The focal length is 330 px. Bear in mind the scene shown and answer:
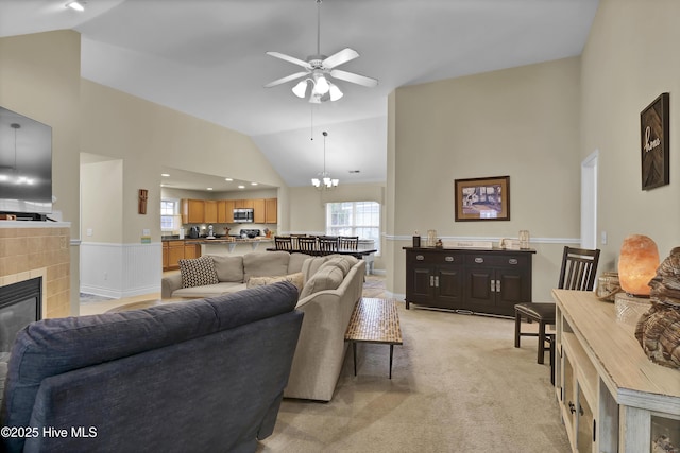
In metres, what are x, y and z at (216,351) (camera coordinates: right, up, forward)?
(-0.47, -0.48, 1.27)

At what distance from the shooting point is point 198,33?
12.1 feet

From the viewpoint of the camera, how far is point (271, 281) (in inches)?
122

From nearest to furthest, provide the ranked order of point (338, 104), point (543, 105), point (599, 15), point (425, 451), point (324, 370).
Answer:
point (425, 451) < point (324, 370) < point (599, 15) < point (543, 105) < point (338, 104)

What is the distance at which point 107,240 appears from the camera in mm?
5473

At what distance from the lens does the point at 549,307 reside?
3004 mm

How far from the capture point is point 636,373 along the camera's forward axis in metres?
0.95

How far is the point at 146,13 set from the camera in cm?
332

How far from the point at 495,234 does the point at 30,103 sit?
571 centimetres

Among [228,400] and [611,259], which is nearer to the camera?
[228,400]

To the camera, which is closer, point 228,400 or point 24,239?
point 228,400

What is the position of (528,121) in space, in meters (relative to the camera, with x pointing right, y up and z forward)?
(2.55, 1.42, 4.49)

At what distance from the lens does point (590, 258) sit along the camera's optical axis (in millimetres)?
2721

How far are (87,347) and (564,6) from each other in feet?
15.1

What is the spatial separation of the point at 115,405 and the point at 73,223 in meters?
3.88

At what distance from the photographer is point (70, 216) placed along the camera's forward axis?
395 centimetres

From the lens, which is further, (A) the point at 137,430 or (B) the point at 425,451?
(B) the point at 425,451

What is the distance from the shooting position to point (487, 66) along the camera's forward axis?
14.8 ft

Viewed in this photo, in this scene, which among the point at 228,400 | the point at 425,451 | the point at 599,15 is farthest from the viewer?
the point at 599,15

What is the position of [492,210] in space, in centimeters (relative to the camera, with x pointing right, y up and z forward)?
(214, 22, 466)

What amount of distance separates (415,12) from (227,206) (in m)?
7.99

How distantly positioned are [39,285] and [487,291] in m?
4.71

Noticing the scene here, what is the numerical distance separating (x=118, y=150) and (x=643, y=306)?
6356mm
